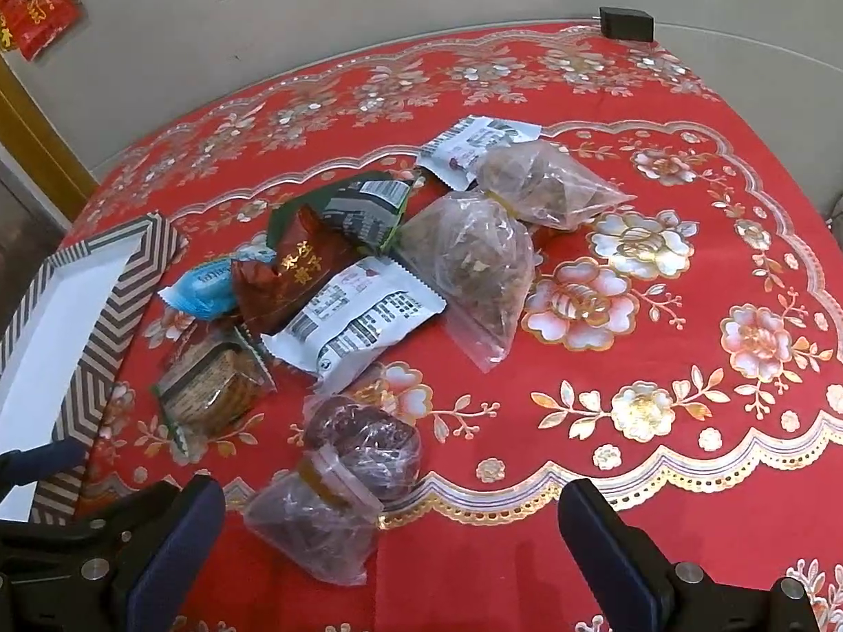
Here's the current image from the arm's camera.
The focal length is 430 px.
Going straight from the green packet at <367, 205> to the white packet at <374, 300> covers 0.060 m.
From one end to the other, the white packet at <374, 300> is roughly 0.076 m.
